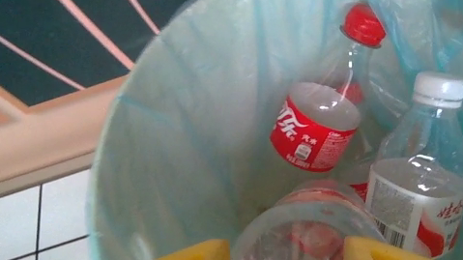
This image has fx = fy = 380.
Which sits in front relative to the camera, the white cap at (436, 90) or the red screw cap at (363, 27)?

The white cap is in front.

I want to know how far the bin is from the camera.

Approximately 26.6 cm.

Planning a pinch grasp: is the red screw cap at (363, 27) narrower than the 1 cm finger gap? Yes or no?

no

